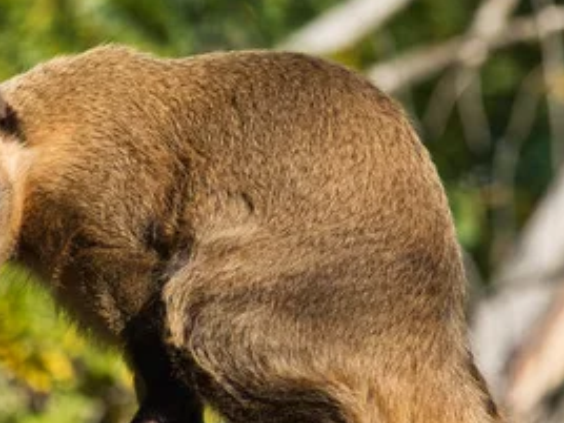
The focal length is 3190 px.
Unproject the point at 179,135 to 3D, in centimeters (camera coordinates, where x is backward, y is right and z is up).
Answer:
(-840, -27, 20)

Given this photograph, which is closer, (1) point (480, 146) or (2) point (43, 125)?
(2) point (43, 125)

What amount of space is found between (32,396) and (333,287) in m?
7.13

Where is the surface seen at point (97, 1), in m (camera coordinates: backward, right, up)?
(-15.73, -0.91, 1.04)

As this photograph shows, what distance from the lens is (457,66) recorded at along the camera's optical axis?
17.8 metres

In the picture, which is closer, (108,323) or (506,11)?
(108,323)

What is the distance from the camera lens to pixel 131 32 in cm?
1580

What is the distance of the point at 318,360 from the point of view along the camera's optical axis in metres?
7.50

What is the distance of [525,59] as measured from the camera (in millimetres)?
20963

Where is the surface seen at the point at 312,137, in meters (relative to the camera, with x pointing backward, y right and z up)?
(-7.81, 0.07, 0.18)

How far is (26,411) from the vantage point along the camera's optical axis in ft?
46.5

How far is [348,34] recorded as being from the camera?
16053 mm

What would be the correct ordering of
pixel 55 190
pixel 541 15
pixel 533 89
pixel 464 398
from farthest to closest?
pixel 533 89 → pixel 541 15 → pixel 55 190 → pixel 464 398

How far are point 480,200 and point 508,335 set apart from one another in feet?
7.90

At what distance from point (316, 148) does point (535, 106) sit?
39.1ft

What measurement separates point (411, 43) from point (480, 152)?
1229 mm

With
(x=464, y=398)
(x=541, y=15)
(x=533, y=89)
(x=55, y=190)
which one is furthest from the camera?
(x=533, y=89)

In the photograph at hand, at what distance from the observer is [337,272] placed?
754 cm

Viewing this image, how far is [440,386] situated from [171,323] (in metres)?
0.69

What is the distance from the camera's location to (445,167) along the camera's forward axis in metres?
19.3

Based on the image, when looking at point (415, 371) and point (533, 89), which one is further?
point (533, 89)

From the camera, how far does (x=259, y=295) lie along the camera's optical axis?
24.7ft

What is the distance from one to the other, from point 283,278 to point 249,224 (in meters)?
0.22
